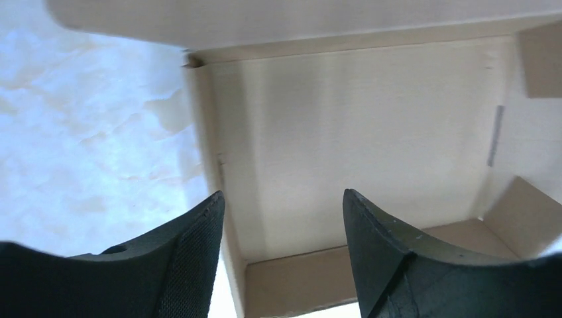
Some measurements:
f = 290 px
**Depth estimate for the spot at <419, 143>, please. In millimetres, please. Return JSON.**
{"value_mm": 261}

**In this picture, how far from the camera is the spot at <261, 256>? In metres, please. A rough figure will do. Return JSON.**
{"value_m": 0.27}

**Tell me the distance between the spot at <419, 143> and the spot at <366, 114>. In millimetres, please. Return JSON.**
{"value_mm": 61}

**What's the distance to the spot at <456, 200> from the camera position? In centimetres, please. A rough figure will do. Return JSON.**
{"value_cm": 29}

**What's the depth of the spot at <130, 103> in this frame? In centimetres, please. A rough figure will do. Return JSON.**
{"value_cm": 20}

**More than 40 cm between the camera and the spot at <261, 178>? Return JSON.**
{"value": false}

